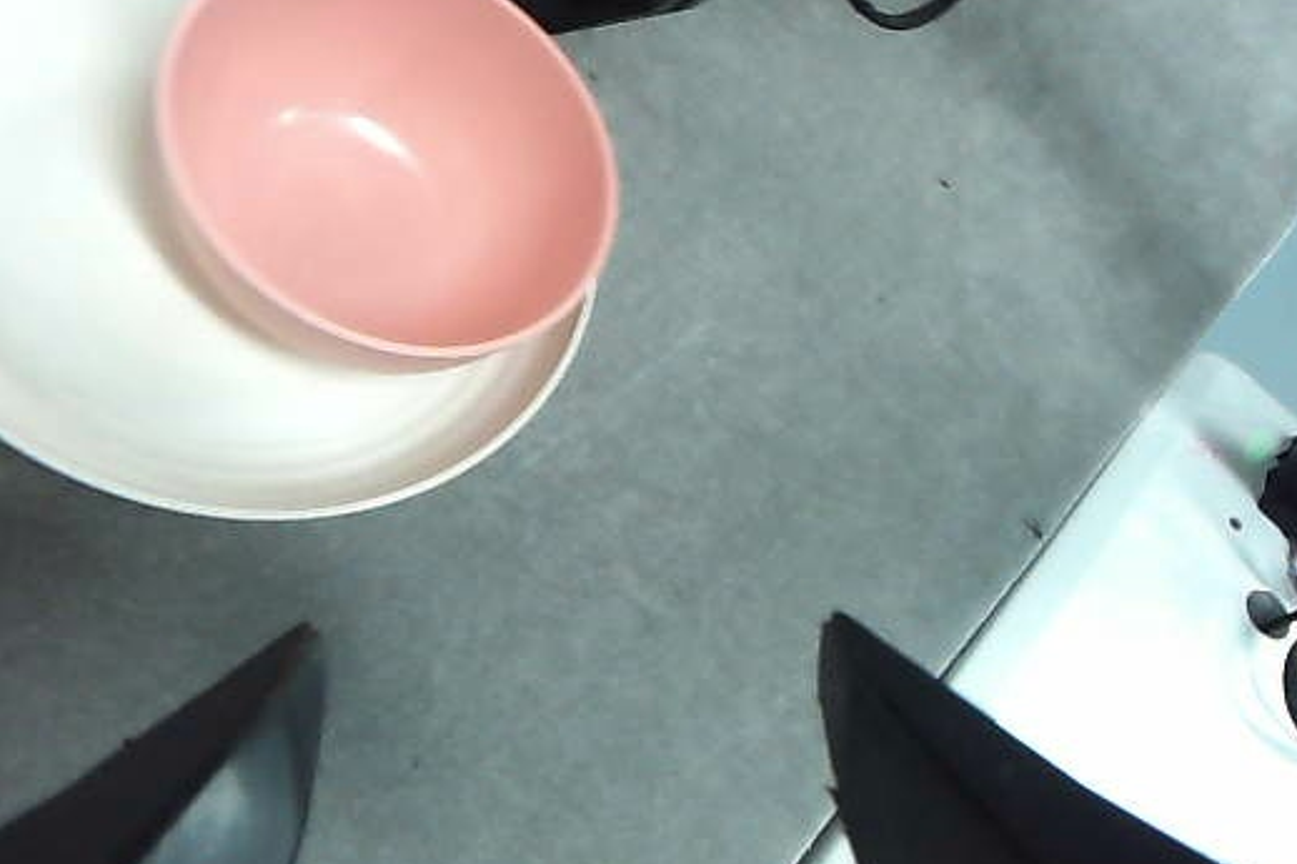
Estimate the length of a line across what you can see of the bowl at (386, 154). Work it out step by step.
True size ≈ 12.6 cm
Edge pixels: (190, 13), (581, 292)
Apparent size = sqrt((581 - 190)^2 + (292 - 13)^2) = 480 px
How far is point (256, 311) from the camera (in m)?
0.291
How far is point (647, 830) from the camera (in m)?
0.335
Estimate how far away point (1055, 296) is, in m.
0.497
